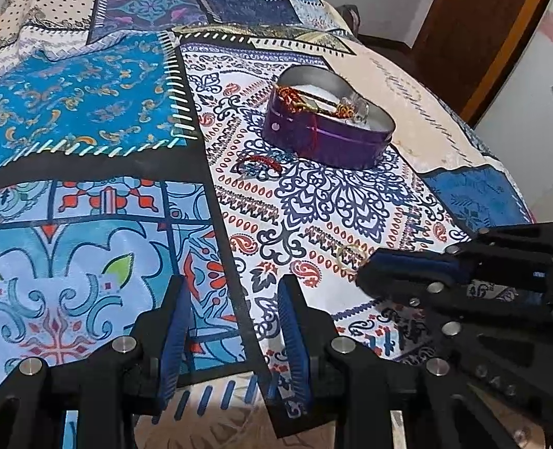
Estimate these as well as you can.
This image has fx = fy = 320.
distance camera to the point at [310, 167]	216 mm
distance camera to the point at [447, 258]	148 mm
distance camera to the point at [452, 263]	145 mm
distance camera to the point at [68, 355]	118 mm
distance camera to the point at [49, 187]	145 mm
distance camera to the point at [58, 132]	177 mm
